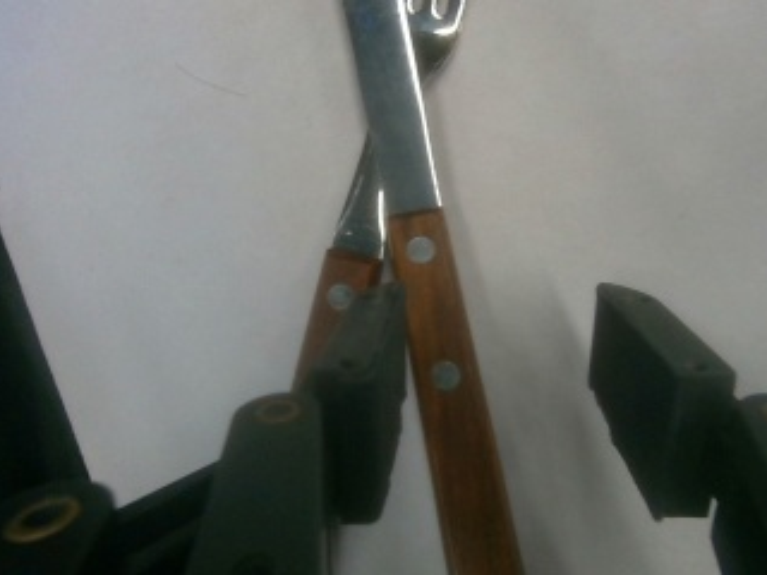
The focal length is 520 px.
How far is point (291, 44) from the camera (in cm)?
13.4
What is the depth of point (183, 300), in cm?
12.7
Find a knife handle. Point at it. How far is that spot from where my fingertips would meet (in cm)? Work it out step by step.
Where the fingertips would meet: pixel (493, 318), depth ≈ 11.2 cm
Knife handle: pixel (475, 518), depth ≈ 11.4 cm
Ahead = object depth - fingertip depth = 11.4 - 11.2 = 0.2 cm
Right of the fingertips ≈ -0.4 cm
Down from the fingertips ≈ 4.4 cm
Total distance = √(ahead² + right² + down²) = √(0.2² + (-0.4)² + 4.4²) = 4.4 cm
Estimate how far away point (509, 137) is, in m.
0.128
